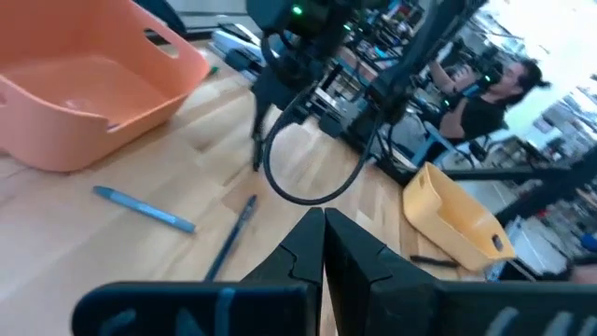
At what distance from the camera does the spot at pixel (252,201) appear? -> 350 millimeters.
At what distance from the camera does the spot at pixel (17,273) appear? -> 185 millimeters.
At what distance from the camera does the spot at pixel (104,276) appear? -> 211 millimeters.
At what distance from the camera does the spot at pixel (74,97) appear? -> 299 millimeters.
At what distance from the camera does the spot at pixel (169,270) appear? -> 241 millimeters.
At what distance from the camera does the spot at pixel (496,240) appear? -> 575 millimeters.
